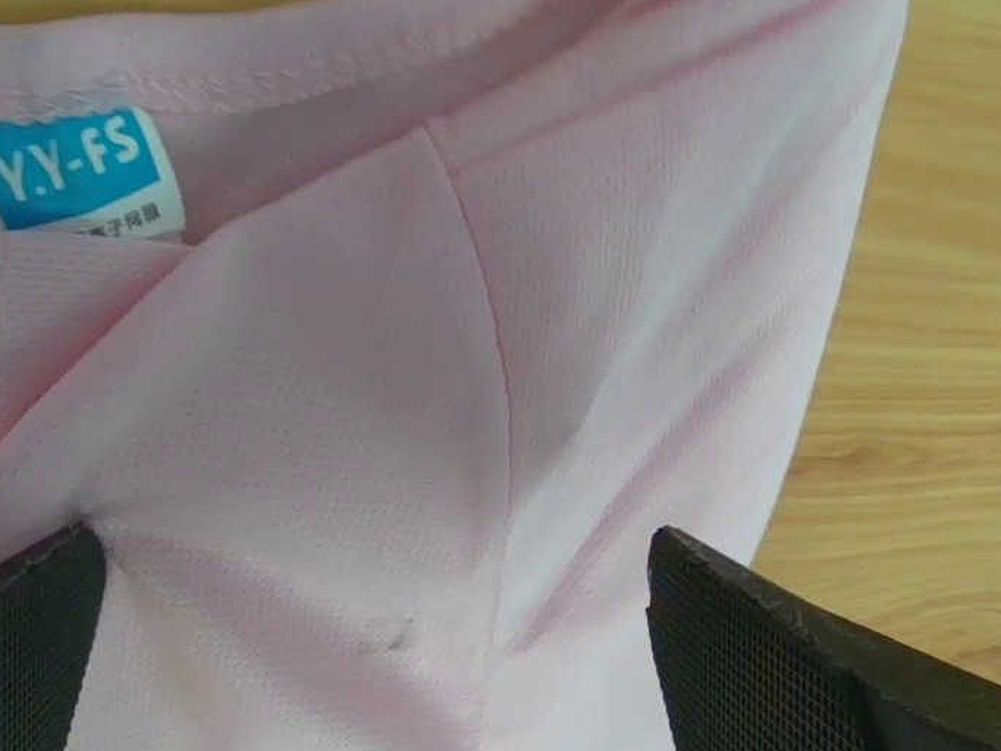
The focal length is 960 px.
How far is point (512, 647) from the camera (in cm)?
18.7
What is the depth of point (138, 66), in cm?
11.9
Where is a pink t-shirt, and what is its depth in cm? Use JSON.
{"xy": [372, 407], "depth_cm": 14.8}
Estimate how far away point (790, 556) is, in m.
0.224
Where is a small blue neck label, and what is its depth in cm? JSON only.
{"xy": [65, 176], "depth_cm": 12.2}
